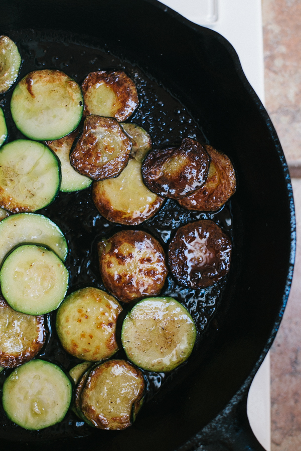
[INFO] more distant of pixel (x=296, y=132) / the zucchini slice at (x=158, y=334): pixel (x=296, y=132)
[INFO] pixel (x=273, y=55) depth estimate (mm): 360
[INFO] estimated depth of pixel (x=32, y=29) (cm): 29.4
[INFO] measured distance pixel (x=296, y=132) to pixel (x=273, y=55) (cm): 6.1
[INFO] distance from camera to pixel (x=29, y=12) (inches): 11.2
